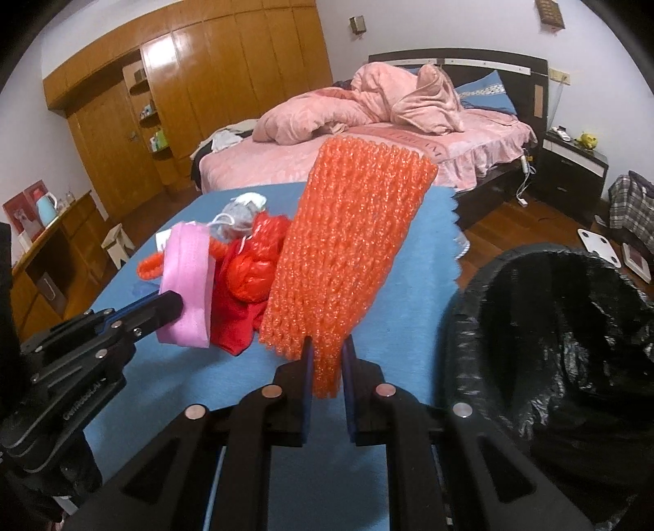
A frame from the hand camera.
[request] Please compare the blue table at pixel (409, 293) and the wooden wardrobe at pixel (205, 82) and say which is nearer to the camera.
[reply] the blue table
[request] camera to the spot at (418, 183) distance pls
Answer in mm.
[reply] 99 millimeters
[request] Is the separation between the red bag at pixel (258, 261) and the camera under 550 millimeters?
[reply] yes
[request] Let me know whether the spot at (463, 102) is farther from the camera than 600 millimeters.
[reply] yes
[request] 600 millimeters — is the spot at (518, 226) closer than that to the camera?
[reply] no
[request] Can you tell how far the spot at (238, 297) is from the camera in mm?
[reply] 233 millimeters
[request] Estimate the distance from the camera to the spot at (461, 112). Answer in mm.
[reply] 1145 millimeters
